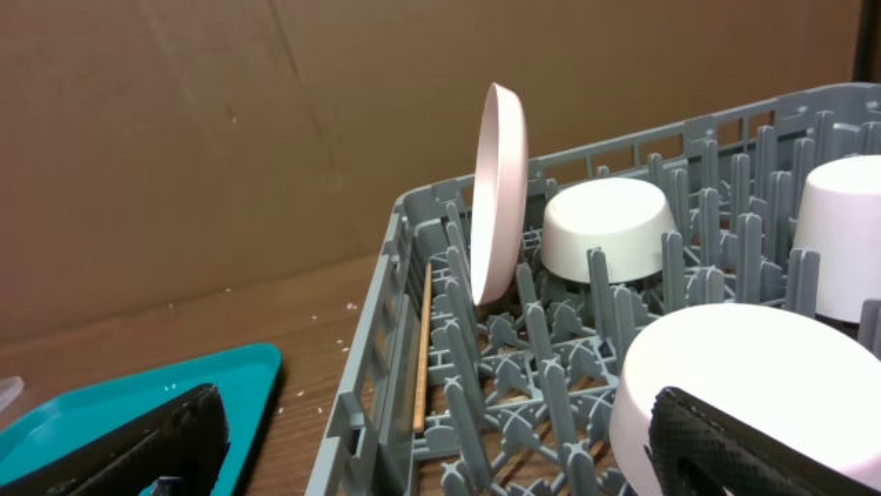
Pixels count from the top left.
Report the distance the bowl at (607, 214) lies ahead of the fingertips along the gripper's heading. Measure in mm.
264 millimetres.

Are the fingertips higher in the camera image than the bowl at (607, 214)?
No.

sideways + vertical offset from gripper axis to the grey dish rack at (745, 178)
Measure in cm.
Move 28.8 centimetres right and 4.3 centimetres down.

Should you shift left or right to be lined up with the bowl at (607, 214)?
Right, I think.

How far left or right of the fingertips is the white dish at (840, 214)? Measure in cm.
I'd say 23.2 centimetres right.

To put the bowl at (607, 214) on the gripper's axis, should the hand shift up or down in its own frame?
You'd move down.

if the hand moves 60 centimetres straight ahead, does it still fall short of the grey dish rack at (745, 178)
No.

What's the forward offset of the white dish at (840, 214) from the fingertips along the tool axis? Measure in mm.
Around 170 millimetres forward.

